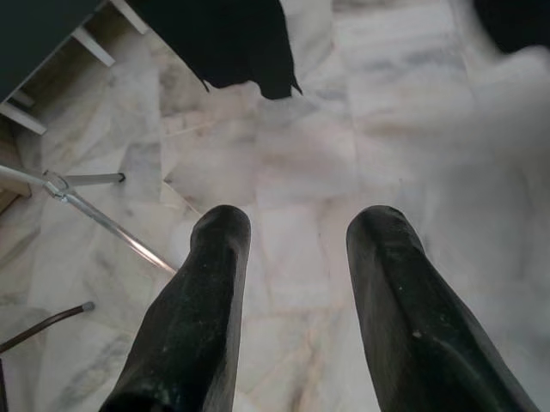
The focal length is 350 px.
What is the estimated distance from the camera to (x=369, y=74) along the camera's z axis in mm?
872

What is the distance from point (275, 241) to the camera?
0.81 metres

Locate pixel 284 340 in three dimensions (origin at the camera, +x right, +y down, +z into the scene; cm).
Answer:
(1.6, 27.6, 72.2)

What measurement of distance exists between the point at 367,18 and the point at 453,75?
297mm

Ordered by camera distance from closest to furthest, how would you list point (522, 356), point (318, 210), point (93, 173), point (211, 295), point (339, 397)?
point (211, 295)
point (522, 356)
point (339, 397)
point (318, 210)
point (93, 173)

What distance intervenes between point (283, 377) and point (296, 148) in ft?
1.73

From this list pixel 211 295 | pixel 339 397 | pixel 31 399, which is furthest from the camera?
pixel 31 399

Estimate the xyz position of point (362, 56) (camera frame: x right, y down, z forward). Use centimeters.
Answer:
(22.3, -40.0, 89.9)

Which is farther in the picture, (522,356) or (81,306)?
(81,306)

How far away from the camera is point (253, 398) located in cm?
71.0

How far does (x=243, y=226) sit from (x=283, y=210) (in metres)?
0.73

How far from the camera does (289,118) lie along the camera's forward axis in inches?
36.09

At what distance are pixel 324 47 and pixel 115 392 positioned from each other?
1026 millimetres

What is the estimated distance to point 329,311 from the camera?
27.96 inches

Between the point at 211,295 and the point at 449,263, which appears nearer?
the point at 211,295

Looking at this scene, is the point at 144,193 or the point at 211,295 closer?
the point at 211,295

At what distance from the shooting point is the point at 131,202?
3.356 ft

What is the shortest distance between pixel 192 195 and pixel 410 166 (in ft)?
1.83

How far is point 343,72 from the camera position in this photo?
2.966ft

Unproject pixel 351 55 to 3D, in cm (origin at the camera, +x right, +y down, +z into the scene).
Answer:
(19.7, -40.8, 91.2)

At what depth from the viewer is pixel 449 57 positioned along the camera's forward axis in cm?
81.5

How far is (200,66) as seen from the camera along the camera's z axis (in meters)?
0.82

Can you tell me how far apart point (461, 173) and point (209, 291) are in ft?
2.65
